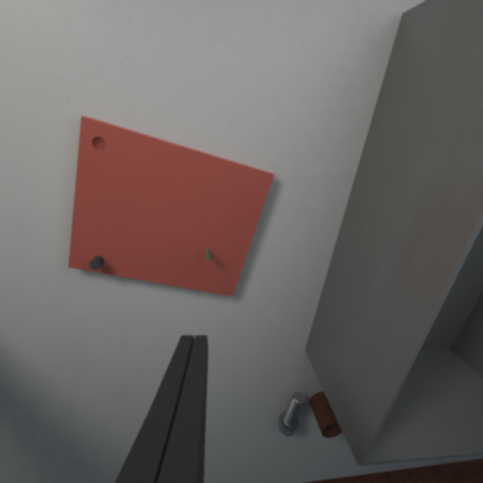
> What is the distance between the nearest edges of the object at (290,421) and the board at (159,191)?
205 mm
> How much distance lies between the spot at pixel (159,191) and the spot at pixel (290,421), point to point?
385 mm
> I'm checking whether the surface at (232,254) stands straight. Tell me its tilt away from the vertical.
90 degrees
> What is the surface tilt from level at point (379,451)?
90 degrees
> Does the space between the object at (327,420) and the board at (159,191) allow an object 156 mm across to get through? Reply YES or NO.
YES
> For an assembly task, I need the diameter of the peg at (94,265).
11 mm
